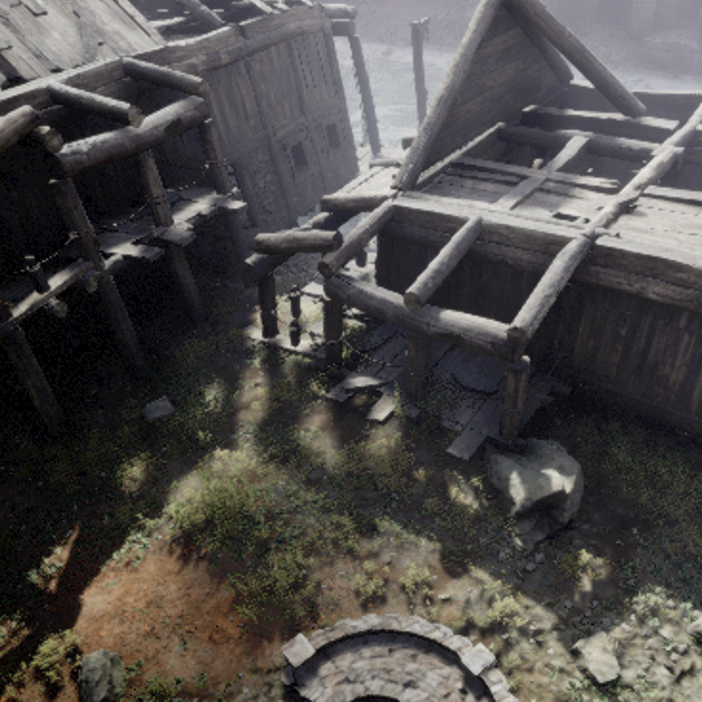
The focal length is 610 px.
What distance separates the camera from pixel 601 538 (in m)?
10.2

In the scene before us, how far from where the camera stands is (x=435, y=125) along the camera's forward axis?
14490 mm

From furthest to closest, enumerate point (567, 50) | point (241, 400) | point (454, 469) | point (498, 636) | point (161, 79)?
1. point (161, 79)
2. point (567, 50)
3. point (241, 400)
4. point (454, 469)
5. point (498, 636)

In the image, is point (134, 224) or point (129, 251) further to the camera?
point (134, 224)

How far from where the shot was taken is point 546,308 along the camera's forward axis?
1061cm

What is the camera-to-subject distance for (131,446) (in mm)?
13460

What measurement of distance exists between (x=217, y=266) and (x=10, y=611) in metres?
12.4

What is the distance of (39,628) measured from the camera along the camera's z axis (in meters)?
10.3

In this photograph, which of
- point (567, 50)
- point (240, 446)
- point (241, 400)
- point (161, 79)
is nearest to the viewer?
point (240, 446)

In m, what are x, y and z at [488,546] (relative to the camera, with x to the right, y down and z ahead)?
(2.47, 3.52, 10.40)

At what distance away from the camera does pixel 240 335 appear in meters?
16.2

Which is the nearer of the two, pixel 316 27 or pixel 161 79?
pixel 161 79

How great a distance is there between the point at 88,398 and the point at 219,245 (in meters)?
7.14

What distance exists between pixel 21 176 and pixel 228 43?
27.0 ft

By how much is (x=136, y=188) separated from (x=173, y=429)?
24.5ft

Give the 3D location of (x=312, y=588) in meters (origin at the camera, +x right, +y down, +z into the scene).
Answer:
(-0.65, 4.13, 10.12)

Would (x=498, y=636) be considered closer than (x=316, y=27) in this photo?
Yes

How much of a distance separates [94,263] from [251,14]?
46.6 feet

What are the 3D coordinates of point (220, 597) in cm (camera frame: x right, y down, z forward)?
(-225, 432, 1026)

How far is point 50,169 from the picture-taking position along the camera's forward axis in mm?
13756

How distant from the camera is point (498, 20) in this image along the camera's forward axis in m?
15.7

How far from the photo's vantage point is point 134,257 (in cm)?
1465

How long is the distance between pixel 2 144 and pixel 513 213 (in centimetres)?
986
